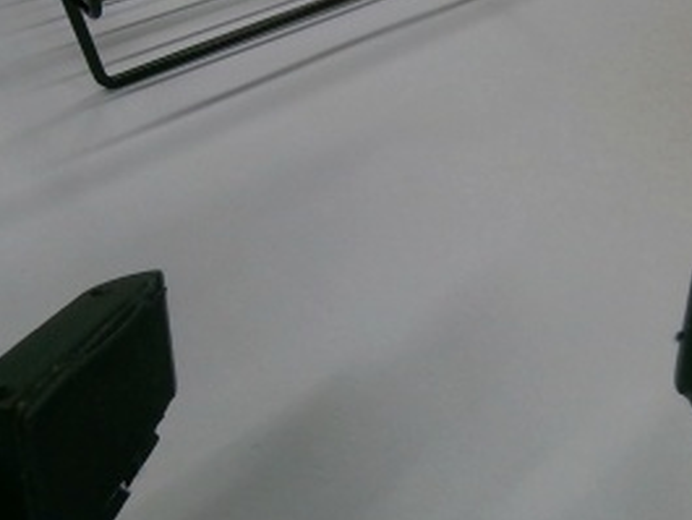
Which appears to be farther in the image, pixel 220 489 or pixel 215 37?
pixel 215 37

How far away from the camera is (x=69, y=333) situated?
75 mm

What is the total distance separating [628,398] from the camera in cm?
14.8

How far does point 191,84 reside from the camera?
0.210 meters

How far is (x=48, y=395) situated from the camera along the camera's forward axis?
6.4 centimetres

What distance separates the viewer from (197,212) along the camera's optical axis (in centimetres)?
17.7

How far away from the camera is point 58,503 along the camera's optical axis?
2.61 inches

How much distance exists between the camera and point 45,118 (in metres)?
0.197

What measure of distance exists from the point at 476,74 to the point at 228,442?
16.6cm

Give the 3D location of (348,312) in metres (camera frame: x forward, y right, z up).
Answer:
(0.159, 0.001, -0.015)

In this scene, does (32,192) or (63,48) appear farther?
(63,48)

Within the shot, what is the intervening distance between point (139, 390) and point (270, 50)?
0.568 feet

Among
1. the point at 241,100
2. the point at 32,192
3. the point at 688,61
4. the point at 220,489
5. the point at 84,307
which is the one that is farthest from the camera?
the point at 688,61

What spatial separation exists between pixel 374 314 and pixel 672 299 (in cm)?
9.0

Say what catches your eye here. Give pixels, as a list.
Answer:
- wire rack (244, 11)

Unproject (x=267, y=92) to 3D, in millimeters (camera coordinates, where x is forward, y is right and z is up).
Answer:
(210, -29, 62)

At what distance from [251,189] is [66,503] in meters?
0.127

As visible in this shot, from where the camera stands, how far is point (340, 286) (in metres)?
0.164
